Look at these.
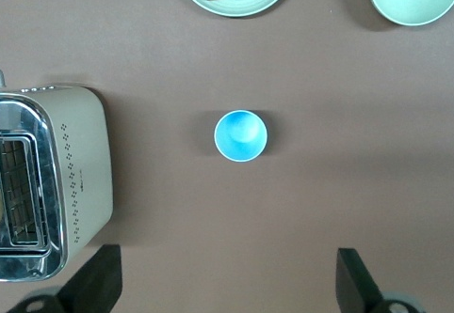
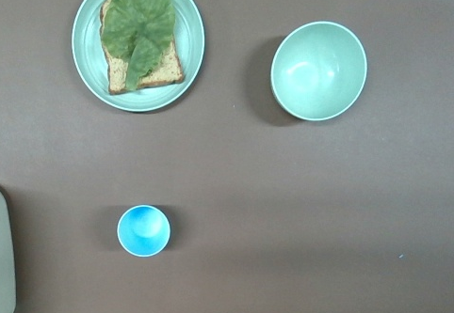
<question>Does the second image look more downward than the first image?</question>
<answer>No</answer>
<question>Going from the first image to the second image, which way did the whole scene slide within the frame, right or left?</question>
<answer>Left</answer>
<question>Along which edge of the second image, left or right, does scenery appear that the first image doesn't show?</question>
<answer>Right</answer>
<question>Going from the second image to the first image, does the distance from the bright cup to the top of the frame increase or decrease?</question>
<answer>Decrease</answer>
